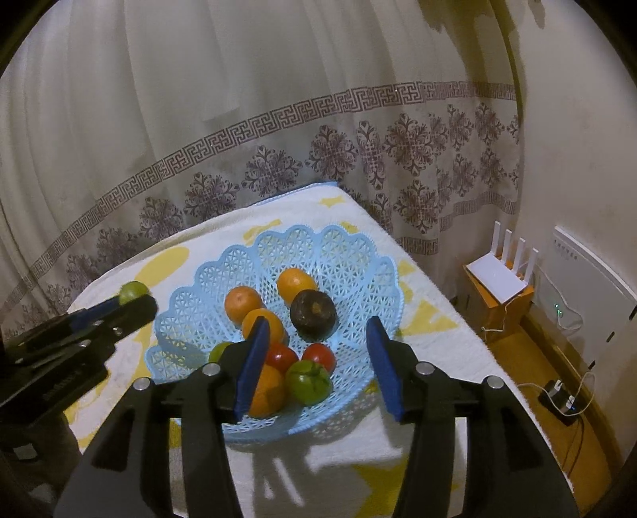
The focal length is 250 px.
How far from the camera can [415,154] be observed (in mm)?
484

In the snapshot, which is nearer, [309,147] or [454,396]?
[454,396]

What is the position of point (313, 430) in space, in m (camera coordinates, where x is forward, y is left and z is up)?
(0.139, 0.002, -0.116)

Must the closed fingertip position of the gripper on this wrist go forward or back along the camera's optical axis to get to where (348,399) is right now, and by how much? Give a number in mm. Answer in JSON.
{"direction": "back", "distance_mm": 26}

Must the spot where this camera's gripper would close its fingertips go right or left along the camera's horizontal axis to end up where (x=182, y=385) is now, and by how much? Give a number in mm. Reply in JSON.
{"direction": "left", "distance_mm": 48}

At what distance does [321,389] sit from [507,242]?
0.899m

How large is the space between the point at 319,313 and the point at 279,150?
44.3 centimetres

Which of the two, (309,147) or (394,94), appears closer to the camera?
(394,94)

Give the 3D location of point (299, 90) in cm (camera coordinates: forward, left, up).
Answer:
(44.3, 3.7, 37.4)

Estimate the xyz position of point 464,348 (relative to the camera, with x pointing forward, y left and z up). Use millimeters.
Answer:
(159, -117, -68)

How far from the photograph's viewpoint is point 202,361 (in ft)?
0.635

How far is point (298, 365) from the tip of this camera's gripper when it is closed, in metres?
0.036

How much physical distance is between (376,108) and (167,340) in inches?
20.59

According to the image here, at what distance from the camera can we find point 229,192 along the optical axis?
1.791 feet

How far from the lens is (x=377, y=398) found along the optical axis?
14.9 cm

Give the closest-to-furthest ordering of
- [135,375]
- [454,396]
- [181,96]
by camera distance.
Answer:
[454,396] < [135,375] < [181,96]

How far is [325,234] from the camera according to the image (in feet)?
0.809

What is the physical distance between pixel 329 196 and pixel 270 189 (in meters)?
0.208

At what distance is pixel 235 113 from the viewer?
0.444 m

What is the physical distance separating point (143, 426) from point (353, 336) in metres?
0.164

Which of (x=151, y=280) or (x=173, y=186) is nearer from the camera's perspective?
(x=151, y=280)

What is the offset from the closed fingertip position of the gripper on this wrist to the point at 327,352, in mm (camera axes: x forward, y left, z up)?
(37, -7, -29)

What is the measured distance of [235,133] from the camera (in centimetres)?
47.1

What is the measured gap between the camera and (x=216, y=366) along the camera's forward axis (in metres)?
0.076

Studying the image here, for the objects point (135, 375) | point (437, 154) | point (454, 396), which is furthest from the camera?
point (437, 154)

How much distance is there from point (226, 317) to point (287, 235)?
0.364 ft

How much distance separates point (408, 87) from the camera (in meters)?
0.393
